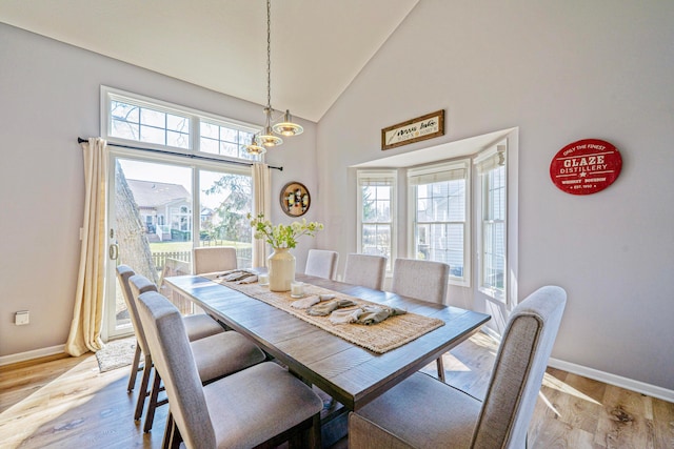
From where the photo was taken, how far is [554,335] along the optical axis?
38.8 inches

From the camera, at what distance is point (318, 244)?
15.7ft

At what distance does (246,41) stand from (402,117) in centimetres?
198

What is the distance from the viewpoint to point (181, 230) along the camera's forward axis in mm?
3545

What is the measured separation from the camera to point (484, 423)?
0.82 metres

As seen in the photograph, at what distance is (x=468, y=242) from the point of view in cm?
358

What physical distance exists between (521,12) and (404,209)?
245 cm

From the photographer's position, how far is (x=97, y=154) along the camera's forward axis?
2865 mm

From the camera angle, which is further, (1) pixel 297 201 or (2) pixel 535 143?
(1) pixel 297 201

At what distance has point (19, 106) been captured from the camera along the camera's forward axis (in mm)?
2621

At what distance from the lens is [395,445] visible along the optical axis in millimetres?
980

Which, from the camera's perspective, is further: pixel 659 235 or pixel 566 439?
pixel 659 235

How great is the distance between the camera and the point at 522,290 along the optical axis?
105 inches

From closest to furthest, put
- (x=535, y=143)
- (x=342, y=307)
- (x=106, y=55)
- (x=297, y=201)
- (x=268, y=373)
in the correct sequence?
1. (x=268, y=373)
2. (x=342, y=307)
3. (x=535, y=143)
4. (x=106, y=55)
5. (x=297, y=201)

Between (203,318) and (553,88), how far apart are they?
3512 millimetres

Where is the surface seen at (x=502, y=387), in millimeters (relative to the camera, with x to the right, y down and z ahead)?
(452, 445, 782)

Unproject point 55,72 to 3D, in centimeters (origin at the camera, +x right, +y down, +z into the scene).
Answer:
(-271, -147, 277)

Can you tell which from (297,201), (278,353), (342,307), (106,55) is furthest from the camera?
(297,201)

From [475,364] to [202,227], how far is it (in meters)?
3.39

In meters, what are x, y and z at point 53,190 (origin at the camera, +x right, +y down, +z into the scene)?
(-2.73, -0.32, 2.76)

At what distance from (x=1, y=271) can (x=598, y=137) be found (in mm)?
5171

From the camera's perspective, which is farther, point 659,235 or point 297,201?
point 297,201

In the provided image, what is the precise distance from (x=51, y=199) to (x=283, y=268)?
250cm
